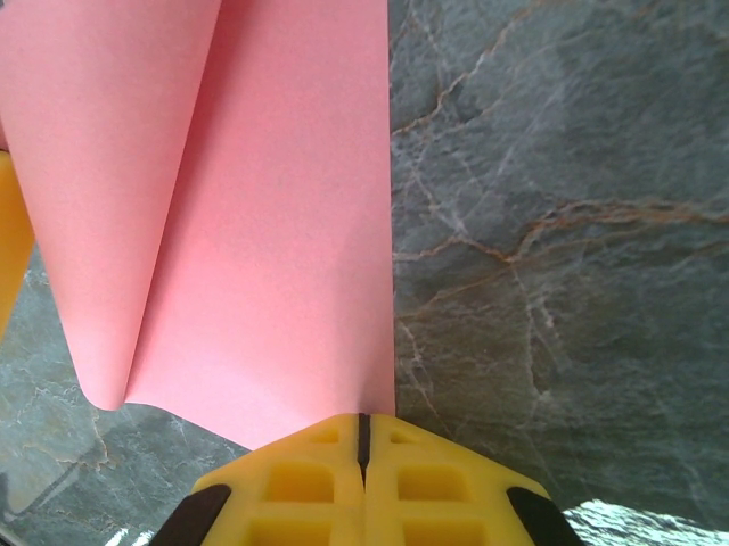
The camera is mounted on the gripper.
**closer one? the spot at x=447, y=408 / the spot at x=220, y=416**
spot at x=447, y=408

**Report the depth value at the spot at x=108, y=101. [centimeters] Number only.**
7.2

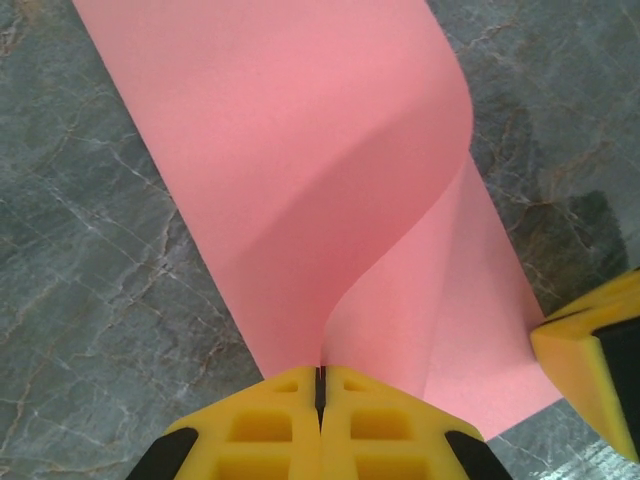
**Report the depth value at the spot at x=362, y=350. [centimeters] Number only.**
13.0

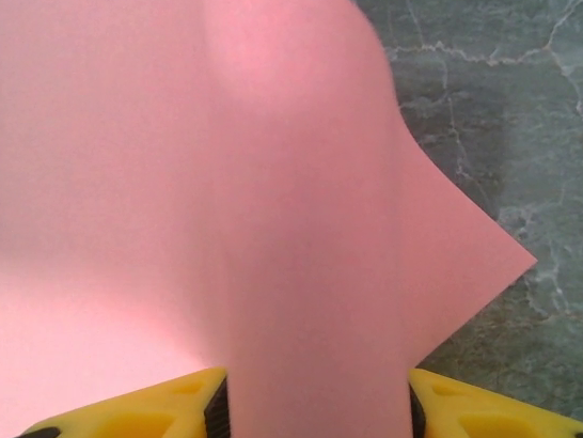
**Report the depth value at the spot at x=32, y=55. [centimeters] Number only.**
11.0

